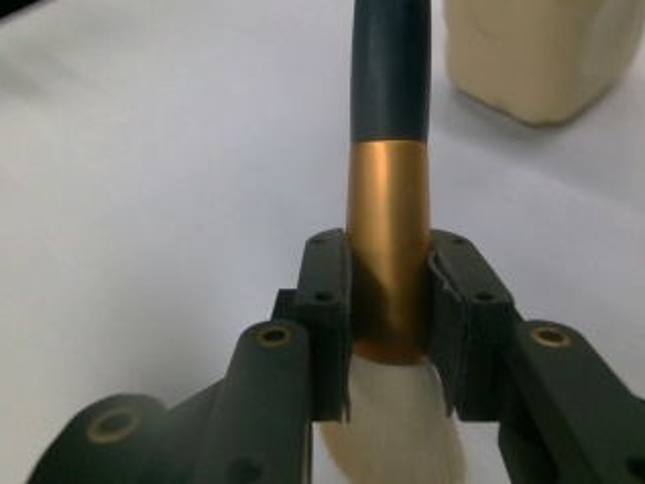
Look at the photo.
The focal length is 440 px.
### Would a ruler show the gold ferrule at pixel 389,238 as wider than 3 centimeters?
No

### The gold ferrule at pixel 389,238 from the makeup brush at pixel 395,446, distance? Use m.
Around 0.037 meters

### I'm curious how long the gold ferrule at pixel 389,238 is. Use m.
Around 0.039 meters

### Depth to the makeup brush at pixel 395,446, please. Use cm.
Around 7.8 centimeters

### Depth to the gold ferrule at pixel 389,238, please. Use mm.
Around 79 millimeters

